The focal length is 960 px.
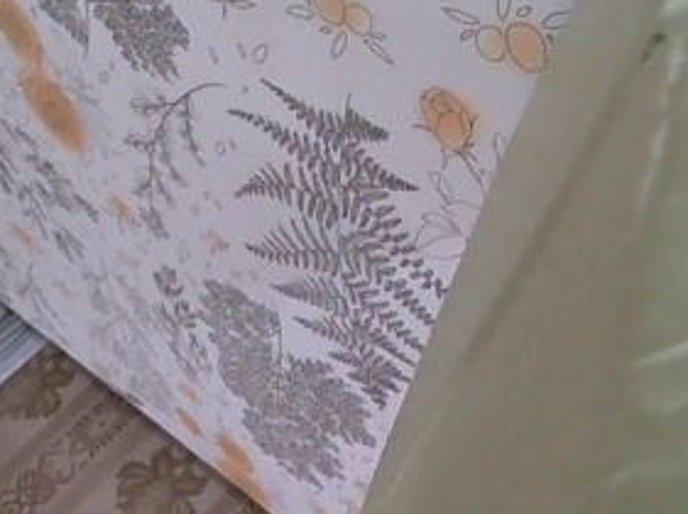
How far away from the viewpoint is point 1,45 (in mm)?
412

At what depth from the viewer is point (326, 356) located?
1.335 feet

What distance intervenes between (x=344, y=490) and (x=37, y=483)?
29.9 centimetres

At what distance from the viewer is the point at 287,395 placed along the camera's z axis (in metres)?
0.459

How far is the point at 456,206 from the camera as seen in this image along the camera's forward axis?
28.5cm

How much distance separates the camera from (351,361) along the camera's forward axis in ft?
1.290

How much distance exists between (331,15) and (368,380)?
0.570 ft

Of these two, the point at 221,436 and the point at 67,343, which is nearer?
the point at 221,436

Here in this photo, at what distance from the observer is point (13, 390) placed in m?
0.732

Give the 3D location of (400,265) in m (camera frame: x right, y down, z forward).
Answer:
(0.019, 0.003, 0.325)

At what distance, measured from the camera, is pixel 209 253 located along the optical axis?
0.415 metres

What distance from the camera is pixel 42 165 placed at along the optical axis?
0.470 m

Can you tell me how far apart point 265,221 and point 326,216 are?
38 mm

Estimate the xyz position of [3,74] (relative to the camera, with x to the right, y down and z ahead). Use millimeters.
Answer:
(-151, -80, 430)

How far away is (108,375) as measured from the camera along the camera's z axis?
63.2 centimetres

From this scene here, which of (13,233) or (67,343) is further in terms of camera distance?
(67,343)

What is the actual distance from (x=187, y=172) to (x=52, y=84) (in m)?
0.077

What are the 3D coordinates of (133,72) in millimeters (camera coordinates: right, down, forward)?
(-77, -67, 355)

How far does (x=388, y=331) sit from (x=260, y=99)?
3.94 inches

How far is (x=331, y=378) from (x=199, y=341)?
0.325 ft
